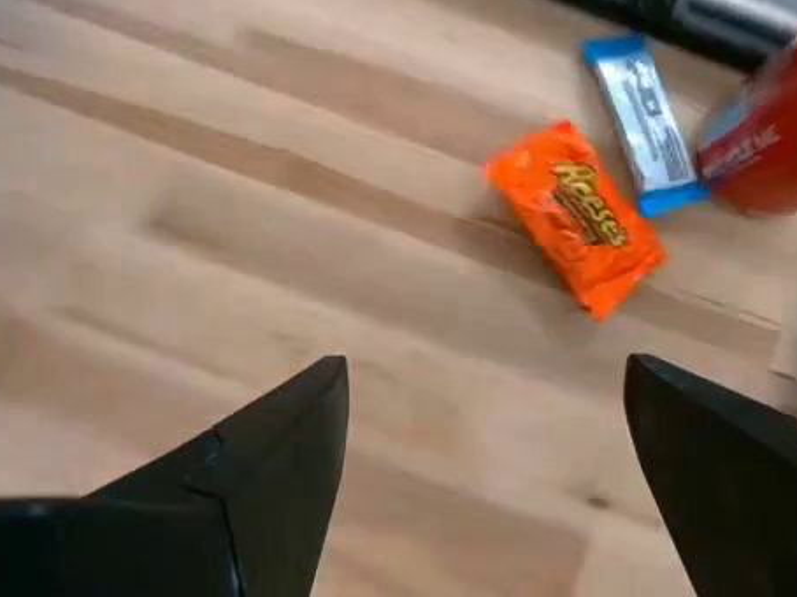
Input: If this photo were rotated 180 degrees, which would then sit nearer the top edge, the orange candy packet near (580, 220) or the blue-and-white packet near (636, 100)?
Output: the orange candy packet
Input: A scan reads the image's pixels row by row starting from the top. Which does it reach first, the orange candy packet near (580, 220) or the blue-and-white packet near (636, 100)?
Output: the blue-and-white packet
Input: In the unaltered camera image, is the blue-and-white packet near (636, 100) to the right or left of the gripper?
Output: right
